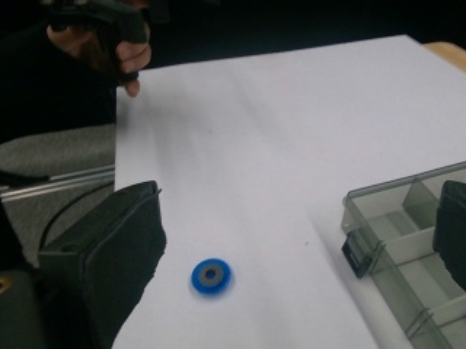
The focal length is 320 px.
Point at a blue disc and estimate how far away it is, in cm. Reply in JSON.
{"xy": [211, 271], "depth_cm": 23.5}
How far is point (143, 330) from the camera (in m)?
0.21
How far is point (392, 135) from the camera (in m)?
0.36
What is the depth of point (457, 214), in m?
0.08
